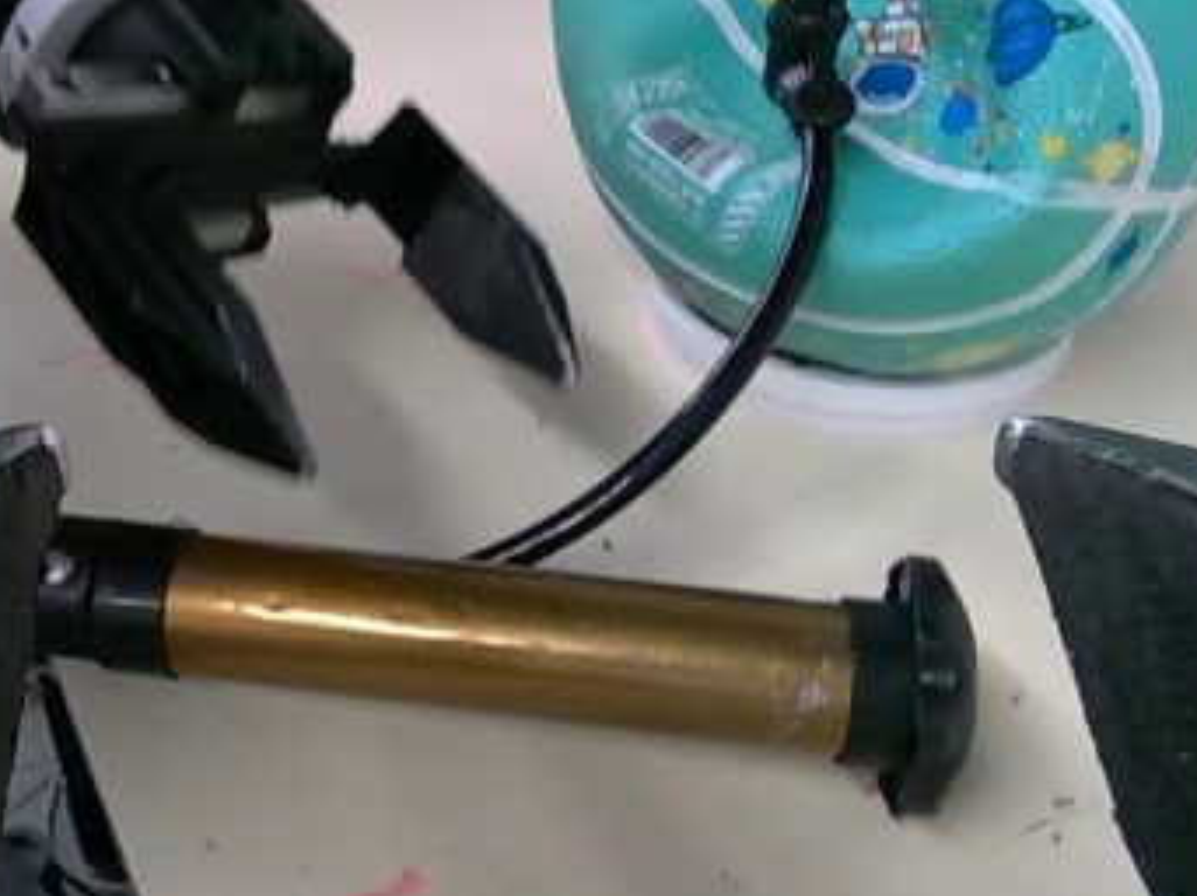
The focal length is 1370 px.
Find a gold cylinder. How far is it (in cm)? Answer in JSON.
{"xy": [579, 649], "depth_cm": 25.3}
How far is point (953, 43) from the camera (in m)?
0.302
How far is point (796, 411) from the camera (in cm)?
35.4
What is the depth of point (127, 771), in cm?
27.1
